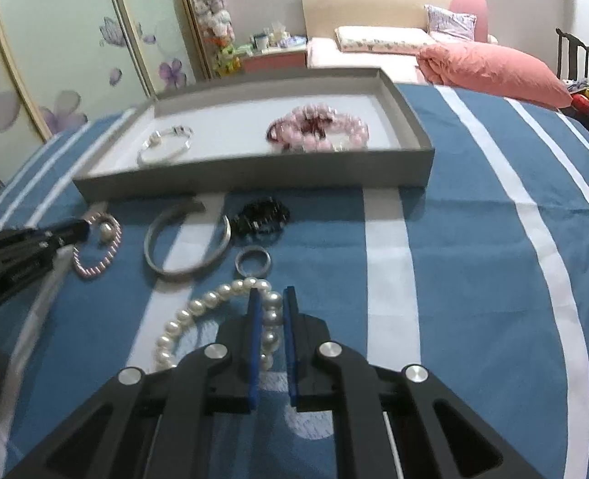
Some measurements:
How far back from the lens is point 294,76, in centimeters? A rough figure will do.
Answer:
31 centimeters
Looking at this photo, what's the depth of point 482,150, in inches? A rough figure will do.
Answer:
9 inches
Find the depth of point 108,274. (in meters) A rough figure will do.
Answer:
0.17 meters
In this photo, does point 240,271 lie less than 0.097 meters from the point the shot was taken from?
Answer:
No
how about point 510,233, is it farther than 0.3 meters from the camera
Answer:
No
